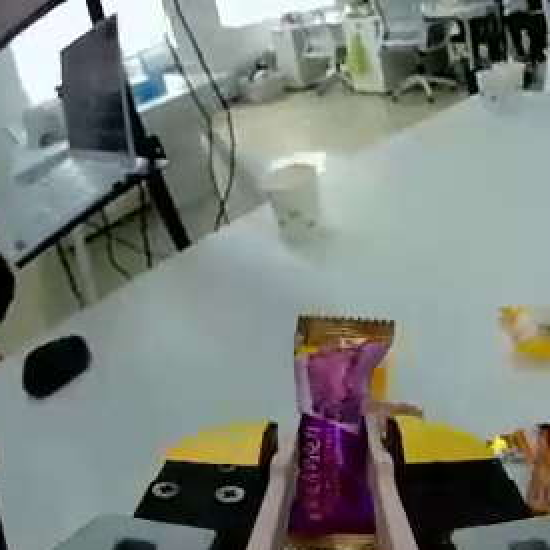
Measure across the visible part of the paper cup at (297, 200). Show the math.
Real size ~ 9.7 cm
Edge pixels: (286, 165), (309, 235)
Size in the image = sqrt((309 - 286)**2 + (235 - 165)**2) = 74 px
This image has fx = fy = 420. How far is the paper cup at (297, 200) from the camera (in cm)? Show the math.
Depth = focal length * real size / size in the image = 420 * 9.7 / 74 = 55.1 cm
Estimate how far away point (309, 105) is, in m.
4.06
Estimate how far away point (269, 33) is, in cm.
477.4
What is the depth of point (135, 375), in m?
0.40
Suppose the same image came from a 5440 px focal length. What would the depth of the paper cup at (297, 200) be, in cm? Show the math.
Depth = focal length * real size / size in the image = 5440 * 9.7 / 74 = 713.1 cm
